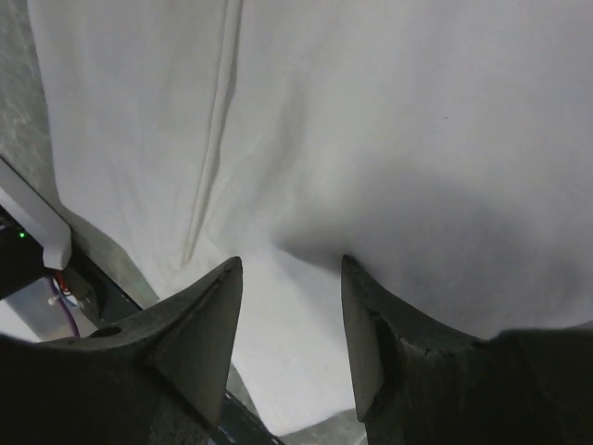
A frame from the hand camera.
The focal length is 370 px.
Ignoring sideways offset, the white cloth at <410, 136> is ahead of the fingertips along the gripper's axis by 0.7 centimetres.
